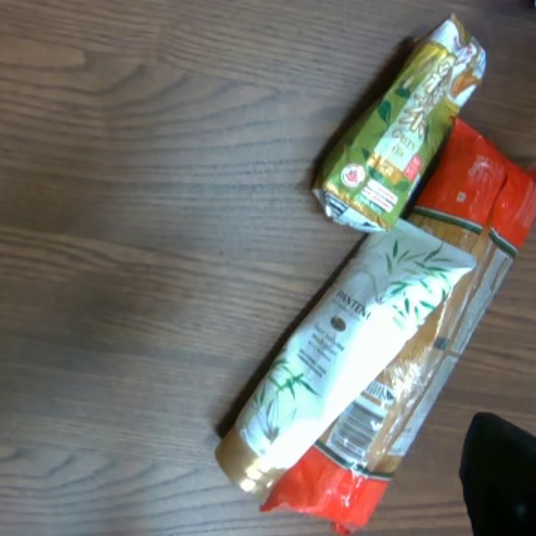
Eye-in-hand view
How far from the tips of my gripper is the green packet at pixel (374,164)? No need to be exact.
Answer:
The green packet at pixel (374,164) is 254 mm away.
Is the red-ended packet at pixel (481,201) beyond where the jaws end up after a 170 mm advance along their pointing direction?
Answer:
yes
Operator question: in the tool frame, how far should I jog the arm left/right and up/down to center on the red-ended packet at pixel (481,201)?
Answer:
In the gripper's frame, pointing the fingers straight at the red-ended packet at pixel (481,201) calls for a shift of 180 mm right and 24 mm down.
